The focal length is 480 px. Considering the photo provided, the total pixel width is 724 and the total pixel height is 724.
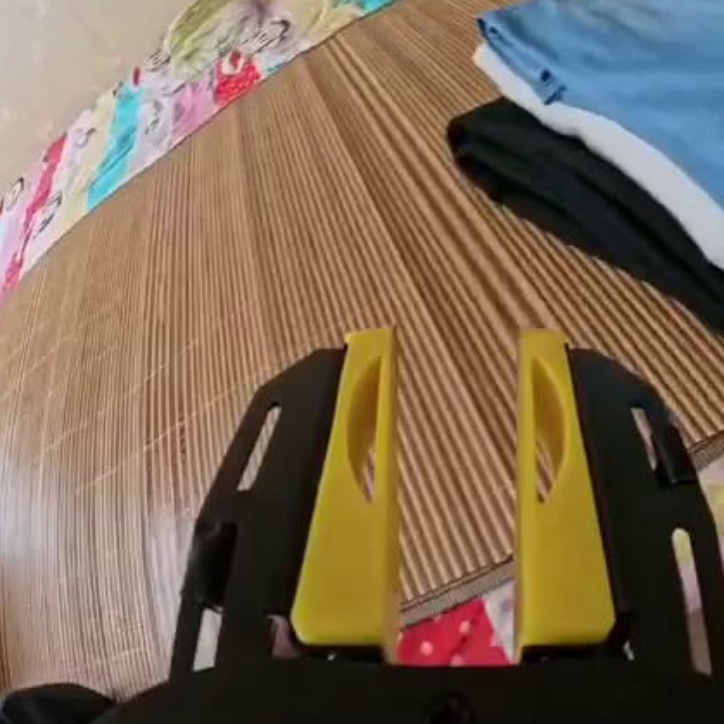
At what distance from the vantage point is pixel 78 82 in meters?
1.323

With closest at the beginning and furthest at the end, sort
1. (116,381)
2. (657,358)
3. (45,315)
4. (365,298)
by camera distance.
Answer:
(657,358), (365,298), (116,381), (45,315)

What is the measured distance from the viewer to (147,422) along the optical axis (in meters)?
0.493

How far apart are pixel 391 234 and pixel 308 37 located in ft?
2.007

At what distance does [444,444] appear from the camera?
0.318 meters

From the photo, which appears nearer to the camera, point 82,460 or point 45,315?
point 82,460

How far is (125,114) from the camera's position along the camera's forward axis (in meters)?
1.147

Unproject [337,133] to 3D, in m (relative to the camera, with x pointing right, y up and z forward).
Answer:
(-0.037, 0.280, 0.561)

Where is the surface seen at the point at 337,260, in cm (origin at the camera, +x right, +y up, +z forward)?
(-2.4, 9.5, 45.1)

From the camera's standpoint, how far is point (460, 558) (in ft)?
0.920

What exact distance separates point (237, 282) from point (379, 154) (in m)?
0.207

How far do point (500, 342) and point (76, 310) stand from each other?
0.683 meters

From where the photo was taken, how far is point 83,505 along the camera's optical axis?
50.1cm

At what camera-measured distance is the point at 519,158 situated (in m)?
0.359

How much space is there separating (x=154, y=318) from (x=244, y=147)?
286 mm

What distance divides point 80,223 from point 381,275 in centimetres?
80.5

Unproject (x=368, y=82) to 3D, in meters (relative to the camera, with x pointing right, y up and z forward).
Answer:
(-0.001, 0.376, 0.591)

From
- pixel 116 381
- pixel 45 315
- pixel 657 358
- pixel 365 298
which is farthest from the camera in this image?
pixel 45 315

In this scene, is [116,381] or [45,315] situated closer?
[116,381]

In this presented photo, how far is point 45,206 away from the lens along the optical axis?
45.20 inches

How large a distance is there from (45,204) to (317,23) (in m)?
0.883

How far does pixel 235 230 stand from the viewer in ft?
1.861

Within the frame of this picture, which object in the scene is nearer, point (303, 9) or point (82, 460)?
point (82, 460)
